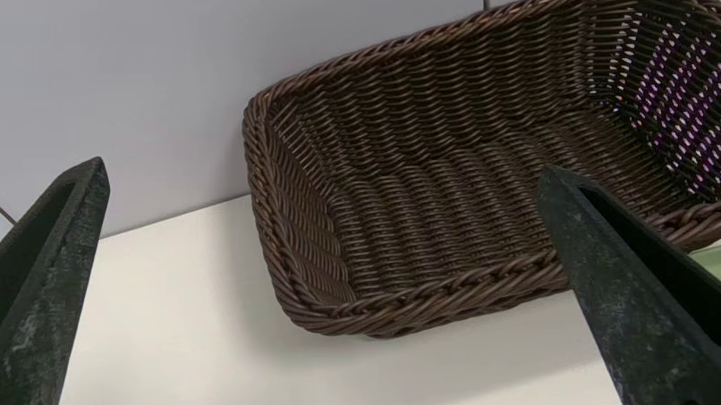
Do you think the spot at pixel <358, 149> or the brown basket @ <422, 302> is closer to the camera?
It's the brown basket @ <422, 302>.

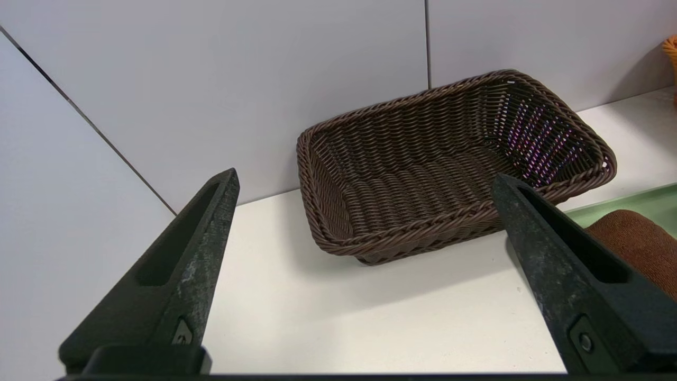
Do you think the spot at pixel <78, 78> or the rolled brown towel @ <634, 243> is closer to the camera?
It's the rolled brown towel @ <634, 243>.

